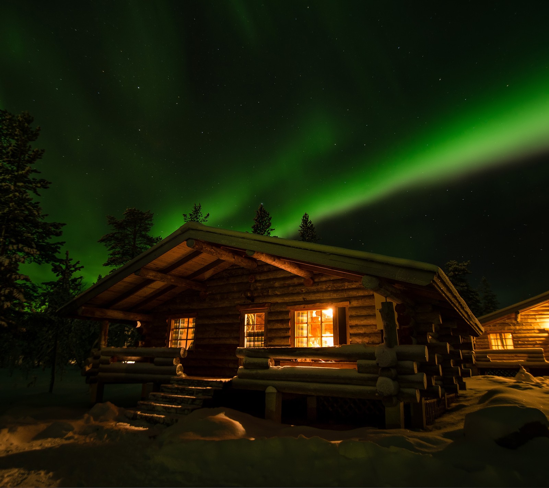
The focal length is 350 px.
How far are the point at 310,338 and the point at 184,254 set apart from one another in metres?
5.05

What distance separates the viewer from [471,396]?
12578 mm

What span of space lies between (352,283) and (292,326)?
248 cm

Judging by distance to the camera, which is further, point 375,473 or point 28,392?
point 28,392

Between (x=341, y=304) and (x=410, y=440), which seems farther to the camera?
(x=341, y=304)

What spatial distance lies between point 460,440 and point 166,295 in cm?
1168

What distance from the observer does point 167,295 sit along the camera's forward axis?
559 inches

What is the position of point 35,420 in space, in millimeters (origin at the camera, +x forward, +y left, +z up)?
(8484, 5867, -4343)

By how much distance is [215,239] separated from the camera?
10.0 m

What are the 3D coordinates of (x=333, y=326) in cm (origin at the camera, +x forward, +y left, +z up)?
(1020, -174, -243)

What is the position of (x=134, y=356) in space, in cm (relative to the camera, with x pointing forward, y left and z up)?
(1121, 455, -366)

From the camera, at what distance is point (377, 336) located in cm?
943

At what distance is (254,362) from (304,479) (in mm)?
4150

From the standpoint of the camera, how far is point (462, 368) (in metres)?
15.2

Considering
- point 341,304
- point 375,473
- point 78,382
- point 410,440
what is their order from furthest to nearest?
point 78,382
point 341,304
point 410,440
point 375,473

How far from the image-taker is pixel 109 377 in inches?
441

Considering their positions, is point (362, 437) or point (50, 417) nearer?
point (362, 437)

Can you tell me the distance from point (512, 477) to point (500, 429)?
2.71 ft

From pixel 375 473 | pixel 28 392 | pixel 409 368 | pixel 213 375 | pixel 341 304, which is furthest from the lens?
pixel 28 392

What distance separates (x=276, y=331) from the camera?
1139 cm

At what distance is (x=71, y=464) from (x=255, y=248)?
19.0 ft

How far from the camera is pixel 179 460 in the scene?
513 cm

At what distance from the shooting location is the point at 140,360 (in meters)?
14.1
